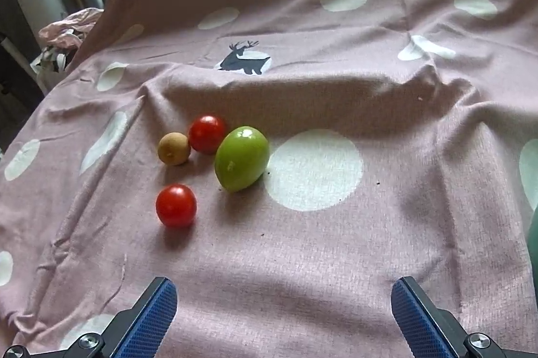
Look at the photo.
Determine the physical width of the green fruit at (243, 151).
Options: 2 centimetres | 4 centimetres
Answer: 4 centimetres
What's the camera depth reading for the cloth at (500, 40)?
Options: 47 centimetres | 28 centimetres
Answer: 28 centimetres
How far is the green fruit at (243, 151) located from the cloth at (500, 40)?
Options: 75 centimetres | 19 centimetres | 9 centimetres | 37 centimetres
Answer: 37 centimetres
